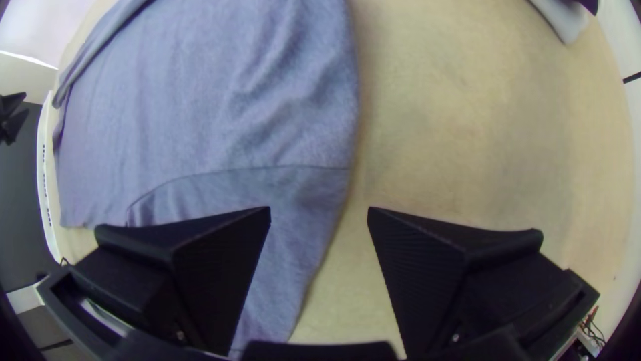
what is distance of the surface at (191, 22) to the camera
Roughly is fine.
Approx. 6 inches
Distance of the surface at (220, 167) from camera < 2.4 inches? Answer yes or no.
No
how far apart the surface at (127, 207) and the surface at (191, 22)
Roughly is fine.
Approx. 7 inches
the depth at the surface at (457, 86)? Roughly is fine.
Approx. 5 inches
